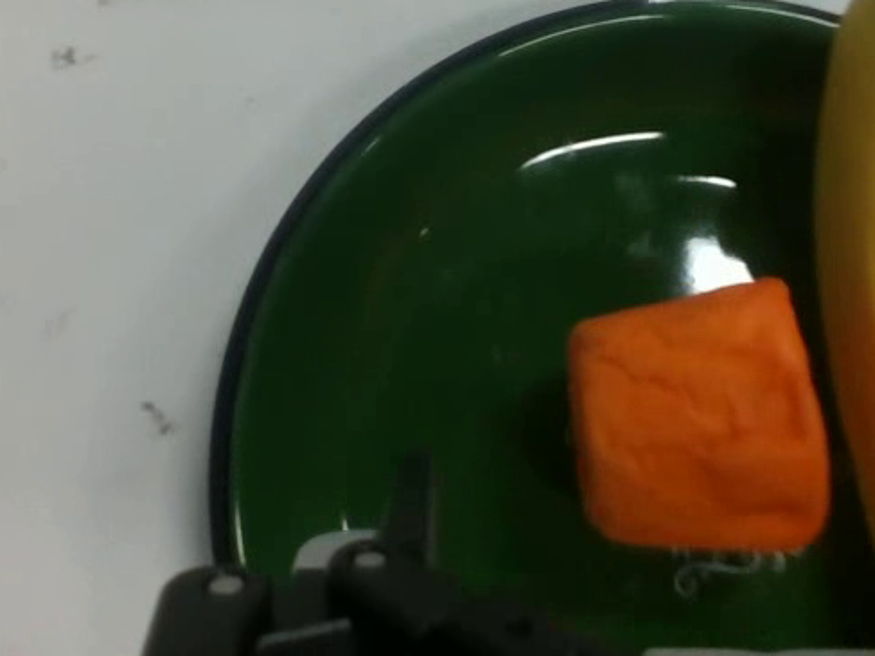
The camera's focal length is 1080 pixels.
Would you need to subtract from the orange block at (699, 412)'s x-coordinate to reach the centre's x? Answer: yes
To move the orange block at (699, 412) toward the middle of the image, do I slide it left or right? Answer: left
